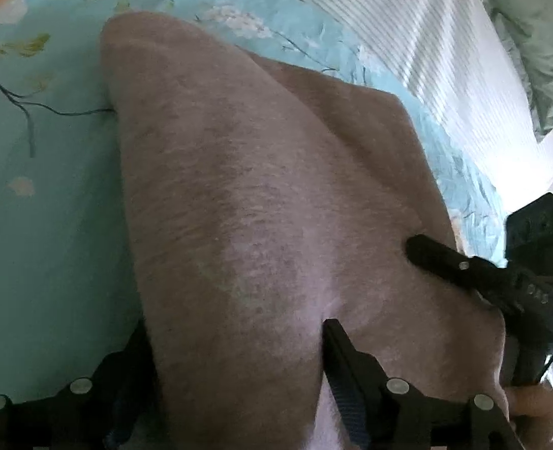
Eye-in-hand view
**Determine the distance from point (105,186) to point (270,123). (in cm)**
8.2cm

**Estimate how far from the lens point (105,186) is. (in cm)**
12.6cm

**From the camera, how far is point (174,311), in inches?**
3.5in

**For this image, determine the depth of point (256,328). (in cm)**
9.2cm

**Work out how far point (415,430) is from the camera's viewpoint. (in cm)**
6.2cm

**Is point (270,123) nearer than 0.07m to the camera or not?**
No

